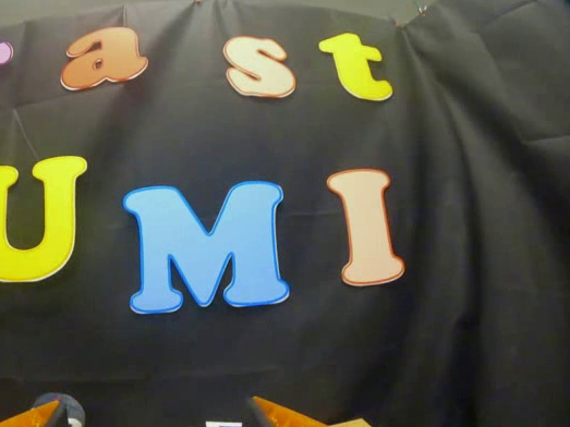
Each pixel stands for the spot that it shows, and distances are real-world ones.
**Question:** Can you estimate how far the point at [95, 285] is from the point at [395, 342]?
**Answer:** Estimated: 73.9 centimeters.

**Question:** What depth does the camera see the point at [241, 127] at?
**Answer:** Somewhere near 82.7 centimeters.

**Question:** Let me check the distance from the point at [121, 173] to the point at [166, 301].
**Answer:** They're about 34.2 centimeters apart.

